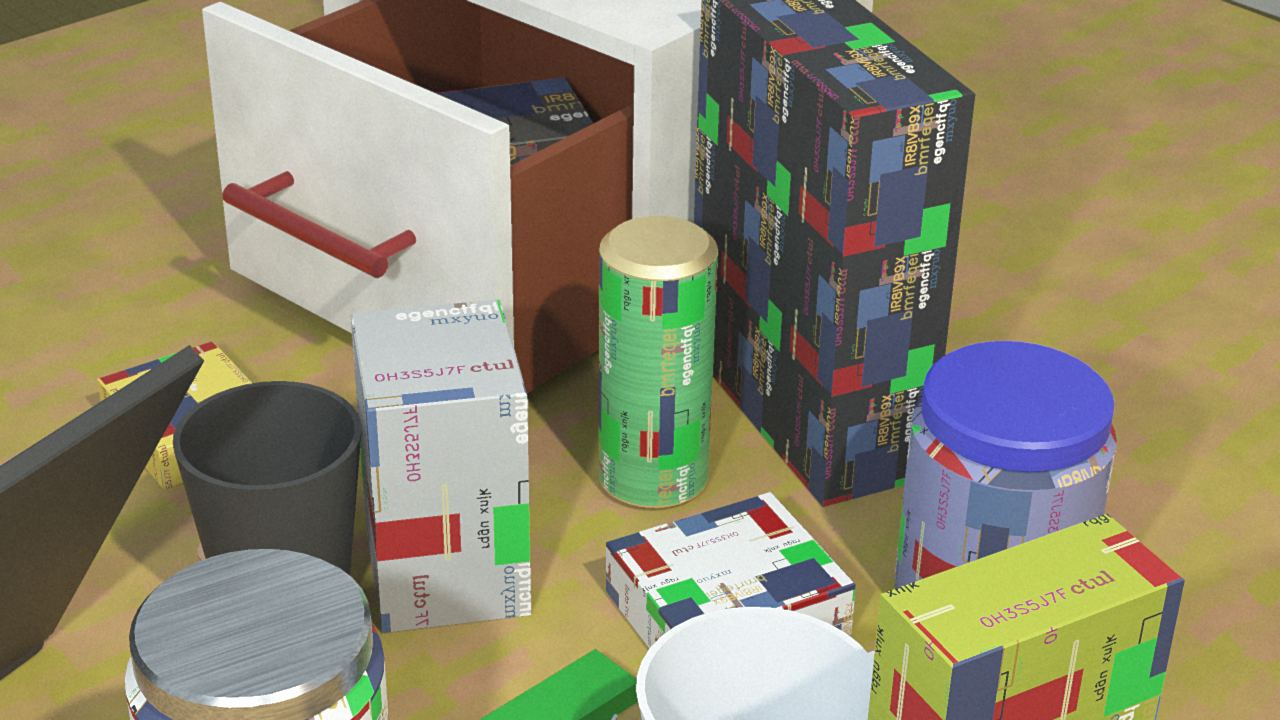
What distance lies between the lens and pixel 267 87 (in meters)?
1.04

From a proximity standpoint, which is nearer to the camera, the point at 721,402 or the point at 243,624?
the point at 243,624

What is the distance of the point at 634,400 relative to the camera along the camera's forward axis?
0.95 m

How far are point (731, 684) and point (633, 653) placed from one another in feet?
0.34

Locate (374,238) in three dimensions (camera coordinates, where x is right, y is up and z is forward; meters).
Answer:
(-0.132, 0.061, 1.037)

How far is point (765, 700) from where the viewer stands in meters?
0.81

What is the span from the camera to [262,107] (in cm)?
105.3

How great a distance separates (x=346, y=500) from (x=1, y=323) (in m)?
0.34

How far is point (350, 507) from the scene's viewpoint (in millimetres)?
877

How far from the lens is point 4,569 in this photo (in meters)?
0.75

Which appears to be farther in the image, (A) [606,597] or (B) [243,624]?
(A) [606,597]

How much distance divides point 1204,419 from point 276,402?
46.9 cm

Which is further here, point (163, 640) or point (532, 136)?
point (532, 136)

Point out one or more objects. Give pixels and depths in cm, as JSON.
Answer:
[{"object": "box", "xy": [725, 569], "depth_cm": 90.1}, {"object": "jar", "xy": [1002, 454], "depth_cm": 84.3}]

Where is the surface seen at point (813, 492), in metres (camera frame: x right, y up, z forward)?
(0.083, -0.063, 0.993)

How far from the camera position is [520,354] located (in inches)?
40.47

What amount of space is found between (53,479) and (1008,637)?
325 mm

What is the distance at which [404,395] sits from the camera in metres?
0.85
